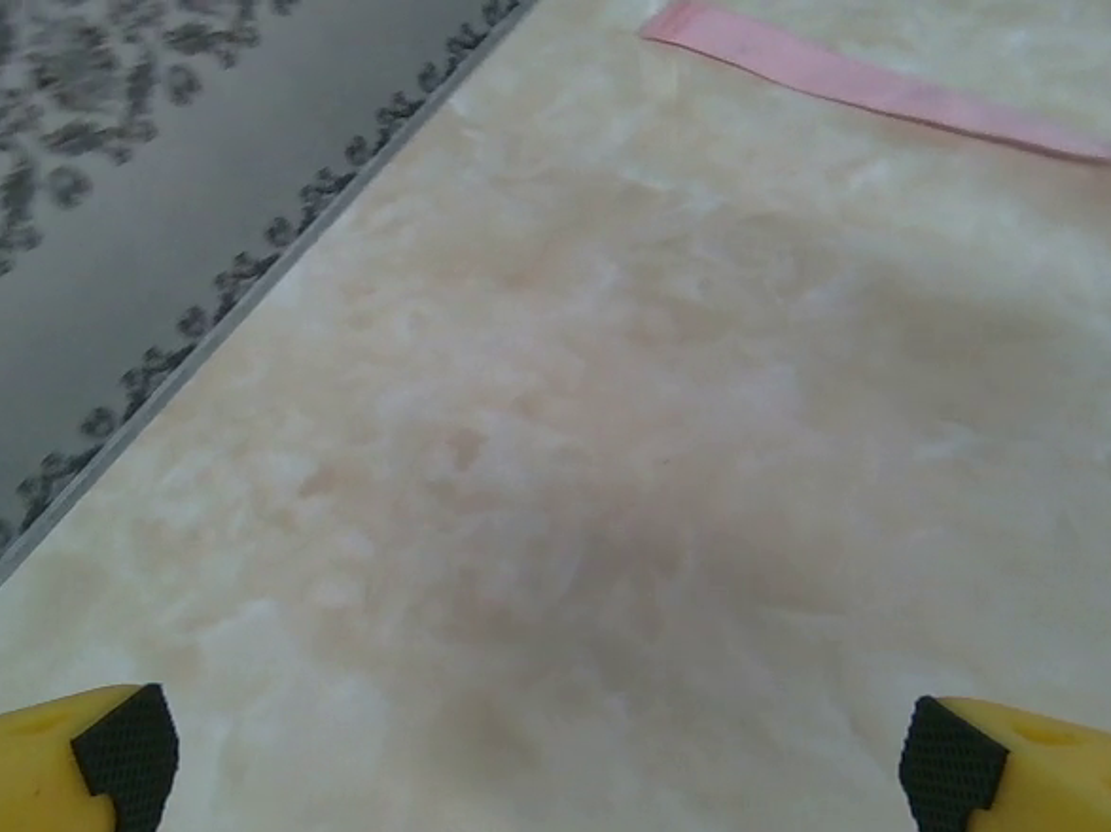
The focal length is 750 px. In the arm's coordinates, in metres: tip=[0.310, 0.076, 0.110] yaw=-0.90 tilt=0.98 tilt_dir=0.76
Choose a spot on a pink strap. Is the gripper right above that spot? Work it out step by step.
Pink strap: pixel (754, 46)
Where the gripper would land: (592, 804)
Error right in the picture ≈ 0.076 m
Error up in the picture ≈ 0.274 m
Picture right, in the arm's axes = (cos(yaw), sin(yaw)) = (cos(-0.90), sin(-0.90)) = (0.622, -0.783)
Picture up, in the arm's axes = (-sin(yaw), cos(yaw)) = (0.783, 0.622)
Move = error right * picture right + error up * picture up = 0.076 * (0.622, -0.783) + 0.274 * (0.783, 0.622) = (0.262, 0.111) m
Target = tip + move = (0.310, 0.076) + (0.262, 0.111) = (0.572, 0.187) m
Distance to move = sqrt(0.262^2 + 0.111^2) = 0.285 m
Lined up (within 0.02 m)? 0.285 >= 0.02, so no
